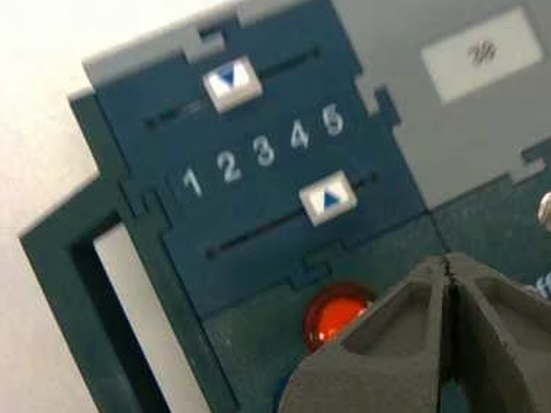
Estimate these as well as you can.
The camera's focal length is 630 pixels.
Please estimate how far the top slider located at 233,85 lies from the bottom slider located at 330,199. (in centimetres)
Just about 5.7 cm.

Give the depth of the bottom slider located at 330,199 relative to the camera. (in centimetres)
Roughly 24.0 cm.

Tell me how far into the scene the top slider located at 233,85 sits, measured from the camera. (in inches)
I'd say 9.5 in.

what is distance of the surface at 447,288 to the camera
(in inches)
I'd say 4.5 in.

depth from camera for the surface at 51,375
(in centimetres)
It's roughly 35.0 cm from the lens.

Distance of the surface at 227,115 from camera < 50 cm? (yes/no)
yes

